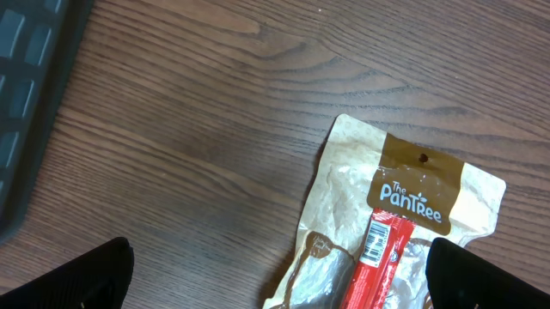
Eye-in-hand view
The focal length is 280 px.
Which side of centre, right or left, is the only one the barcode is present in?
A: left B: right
B
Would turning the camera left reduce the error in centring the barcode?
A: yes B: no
B
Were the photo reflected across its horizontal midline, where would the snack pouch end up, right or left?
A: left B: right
B
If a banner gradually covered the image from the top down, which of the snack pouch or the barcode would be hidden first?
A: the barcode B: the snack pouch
B
